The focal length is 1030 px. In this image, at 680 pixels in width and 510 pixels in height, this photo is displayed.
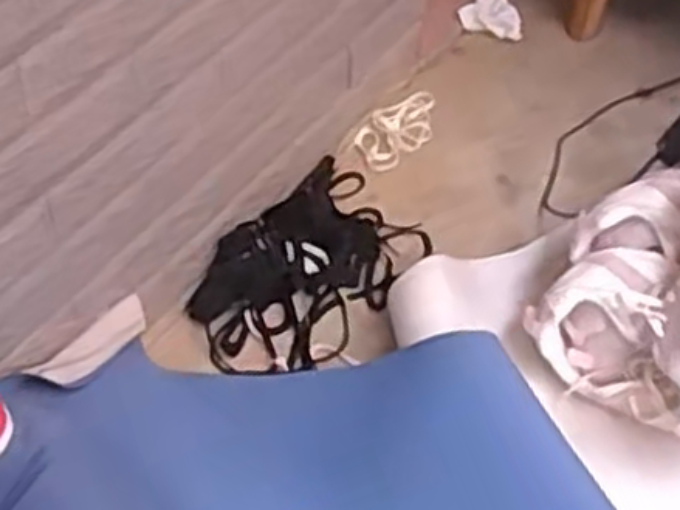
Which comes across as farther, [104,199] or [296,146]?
[296,146]

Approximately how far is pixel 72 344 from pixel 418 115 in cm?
61.7

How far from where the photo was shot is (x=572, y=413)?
1028 millimetres

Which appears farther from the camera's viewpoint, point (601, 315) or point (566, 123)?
point (566, 123)

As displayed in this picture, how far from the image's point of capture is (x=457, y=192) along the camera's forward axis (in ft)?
4.148

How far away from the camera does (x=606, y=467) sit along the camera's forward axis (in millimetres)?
1013

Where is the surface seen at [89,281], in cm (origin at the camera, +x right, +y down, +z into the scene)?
(-22.9, 2.4, 92.4)

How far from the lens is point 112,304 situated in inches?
38.36

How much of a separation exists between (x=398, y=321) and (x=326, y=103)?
0.328m

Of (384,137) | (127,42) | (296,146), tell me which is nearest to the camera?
(127,42)

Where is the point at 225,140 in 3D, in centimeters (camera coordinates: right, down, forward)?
(-11.8, -11.8, 104.8)

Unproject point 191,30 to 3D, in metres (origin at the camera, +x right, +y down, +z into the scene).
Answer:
(-0.133, -0.202, 0.910)

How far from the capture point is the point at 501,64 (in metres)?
1.474

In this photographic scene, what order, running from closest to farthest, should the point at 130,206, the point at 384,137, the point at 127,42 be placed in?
the point at 127,42 → the point at 130,206 → the point at 384,137

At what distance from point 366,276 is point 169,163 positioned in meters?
0.296

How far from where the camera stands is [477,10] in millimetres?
1505

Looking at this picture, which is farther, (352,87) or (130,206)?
(352,87)

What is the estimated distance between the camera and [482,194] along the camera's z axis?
1.269 m

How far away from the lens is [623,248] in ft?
3.403

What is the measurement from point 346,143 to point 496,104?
0.245 metres

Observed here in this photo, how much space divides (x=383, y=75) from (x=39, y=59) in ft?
2.184

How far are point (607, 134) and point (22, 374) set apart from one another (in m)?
0.852

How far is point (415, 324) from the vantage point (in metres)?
1.007
